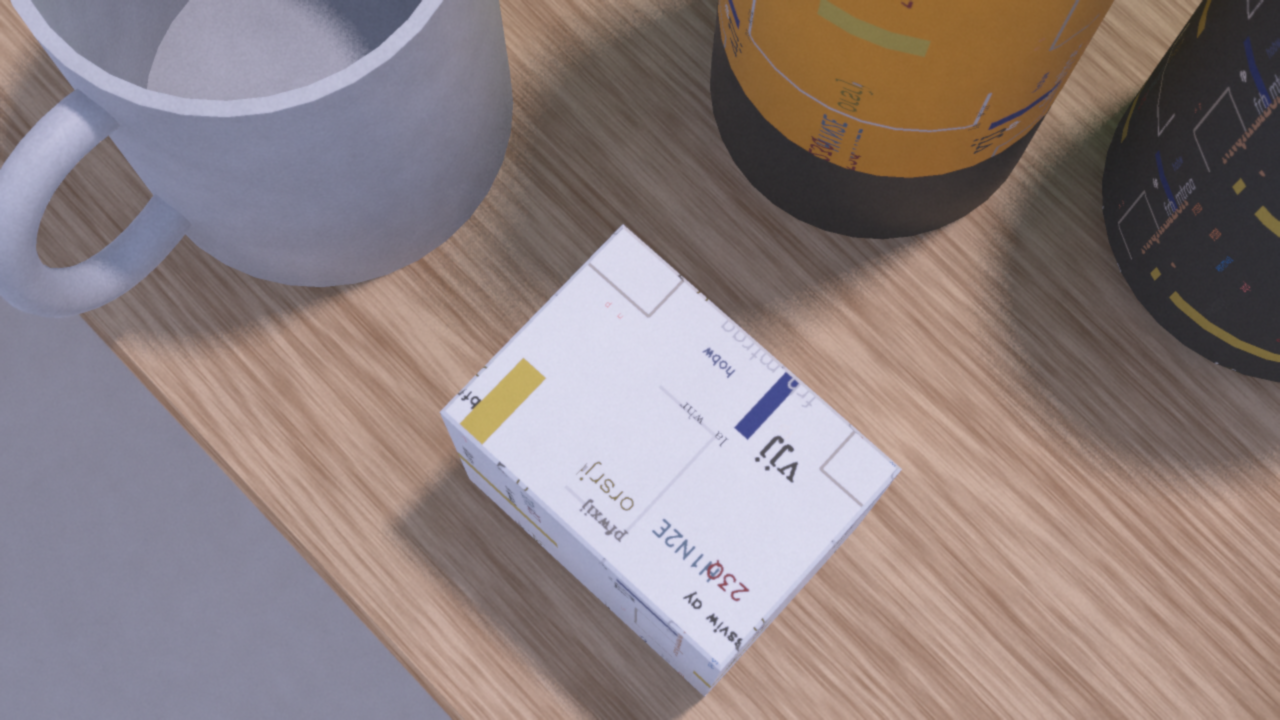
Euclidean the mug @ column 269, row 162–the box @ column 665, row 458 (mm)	90
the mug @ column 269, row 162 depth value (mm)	326
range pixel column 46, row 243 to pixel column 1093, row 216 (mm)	237
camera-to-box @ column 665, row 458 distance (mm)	324
